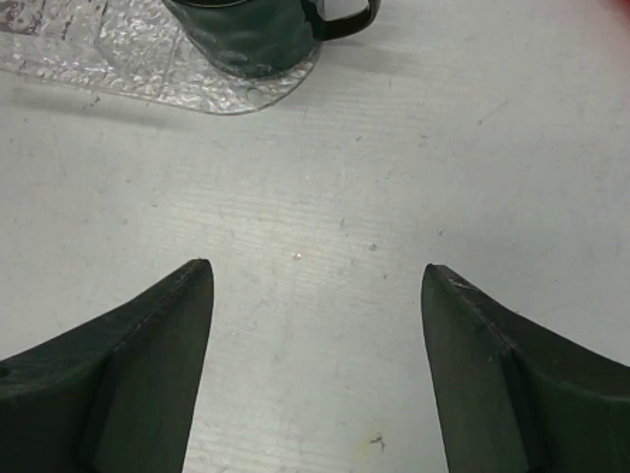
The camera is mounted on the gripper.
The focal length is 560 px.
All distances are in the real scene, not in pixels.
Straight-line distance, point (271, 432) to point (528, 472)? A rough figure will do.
around 242 mm
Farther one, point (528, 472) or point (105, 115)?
point (105, 115)
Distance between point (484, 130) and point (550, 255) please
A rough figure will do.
around 78 mm
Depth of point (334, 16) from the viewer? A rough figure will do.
around 339 mm
